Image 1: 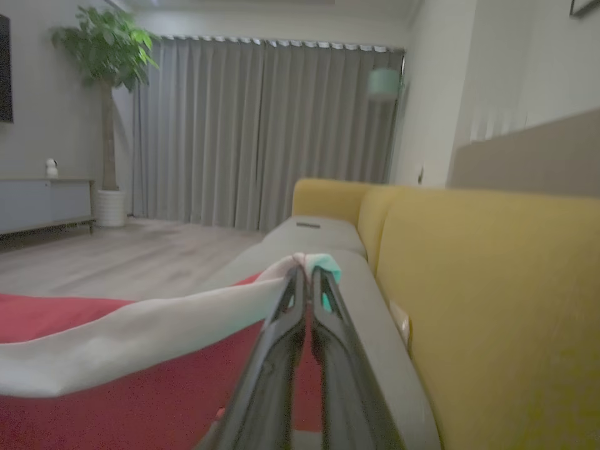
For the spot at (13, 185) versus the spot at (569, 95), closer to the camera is the spot at (569, 95).
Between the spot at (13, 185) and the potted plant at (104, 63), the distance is 4.9 ft.
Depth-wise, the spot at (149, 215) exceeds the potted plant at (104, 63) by 3.4 ft.
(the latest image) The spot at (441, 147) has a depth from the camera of 5.8 ft.
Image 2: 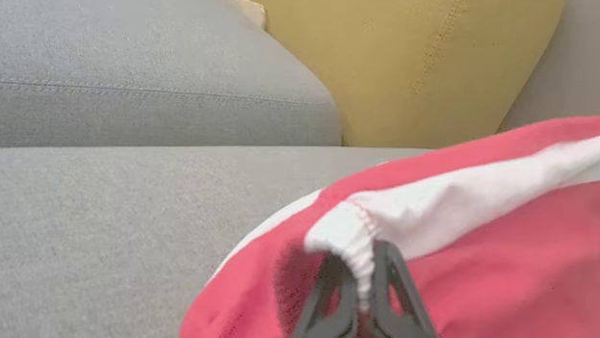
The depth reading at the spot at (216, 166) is 1.2 ft.
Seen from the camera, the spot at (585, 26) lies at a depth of 2.6 ft.
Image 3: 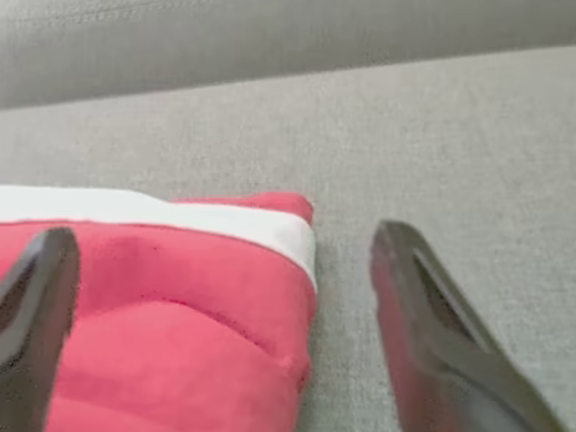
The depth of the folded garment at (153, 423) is 0.5 ft.
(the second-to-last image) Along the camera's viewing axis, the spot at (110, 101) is 1.7 ft out.
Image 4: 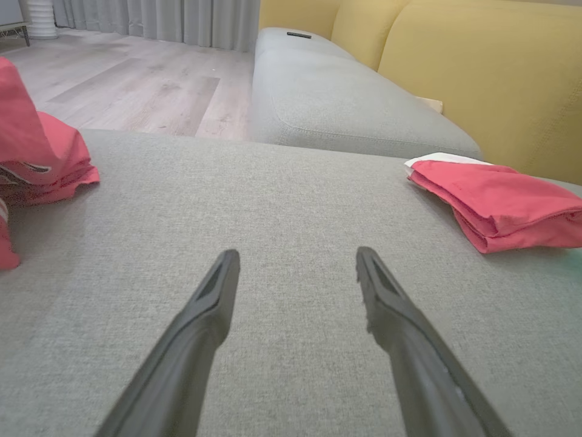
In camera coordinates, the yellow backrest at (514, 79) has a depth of 2.4 ft.
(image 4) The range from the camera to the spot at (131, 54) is 8.3 ft.
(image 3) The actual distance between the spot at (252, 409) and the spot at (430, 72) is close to 0.7 ft.
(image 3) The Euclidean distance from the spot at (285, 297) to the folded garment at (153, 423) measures 0.2 ft.
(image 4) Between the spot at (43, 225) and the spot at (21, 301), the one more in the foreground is the spot at (21, 301).
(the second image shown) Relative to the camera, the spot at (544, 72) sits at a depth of 2.8 ft.
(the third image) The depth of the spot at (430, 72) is 1.1 ft.
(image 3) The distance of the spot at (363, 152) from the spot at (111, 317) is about 0.5 ft.
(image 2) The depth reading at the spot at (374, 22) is 2.5 ft.
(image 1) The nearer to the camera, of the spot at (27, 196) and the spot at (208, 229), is the spot at (27, 196).
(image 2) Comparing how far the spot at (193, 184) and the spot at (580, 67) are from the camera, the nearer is the spot at (193, 184).
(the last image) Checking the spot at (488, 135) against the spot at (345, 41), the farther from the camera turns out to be the spot at (345, 41).
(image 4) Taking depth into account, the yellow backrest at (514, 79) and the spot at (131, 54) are 9.2 ft apart.
